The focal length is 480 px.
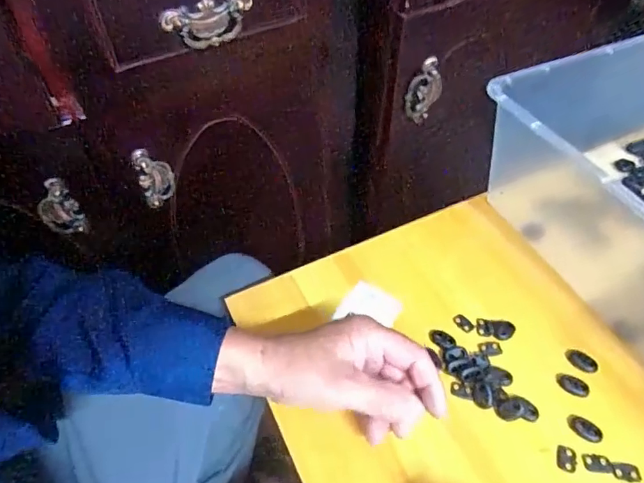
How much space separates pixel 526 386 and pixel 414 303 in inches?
4.51

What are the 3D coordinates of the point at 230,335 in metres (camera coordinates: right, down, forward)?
(-0.072, 0.072, 0.369)

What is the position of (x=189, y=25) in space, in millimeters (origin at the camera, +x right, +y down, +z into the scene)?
(-126, -204, 424)

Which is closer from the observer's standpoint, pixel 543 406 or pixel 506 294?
pixel 543 406

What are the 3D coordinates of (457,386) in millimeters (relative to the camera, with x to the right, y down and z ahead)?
(112, 122, 431)

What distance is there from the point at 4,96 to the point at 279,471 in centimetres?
63.0

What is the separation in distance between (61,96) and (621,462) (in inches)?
22.87

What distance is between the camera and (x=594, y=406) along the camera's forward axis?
42.0 centimetres

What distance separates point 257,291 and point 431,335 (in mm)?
173

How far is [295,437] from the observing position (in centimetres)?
39.6

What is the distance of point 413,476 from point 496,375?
0.112 metres

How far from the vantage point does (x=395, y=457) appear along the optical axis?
1.283 feet

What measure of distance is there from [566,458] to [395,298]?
182mm

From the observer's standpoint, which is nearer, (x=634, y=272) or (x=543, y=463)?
(x=543, y=463)

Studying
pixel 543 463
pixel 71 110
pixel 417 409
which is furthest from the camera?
pixel 71 110

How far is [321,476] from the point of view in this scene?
0.384m

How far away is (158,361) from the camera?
396 millimetres

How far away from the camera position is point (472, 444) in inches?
15.97

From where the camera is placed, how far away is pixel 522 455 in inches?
15.87

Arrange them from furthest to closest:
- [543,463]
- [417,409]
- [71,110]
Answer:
[71,110] > [543,463] > [417,409]

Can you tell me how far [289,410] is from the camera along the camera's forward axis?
0.403 metres

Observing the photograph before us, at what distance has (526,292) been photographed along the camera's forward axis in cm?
48.1

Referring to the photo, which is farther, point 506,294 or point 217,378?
point 506,294
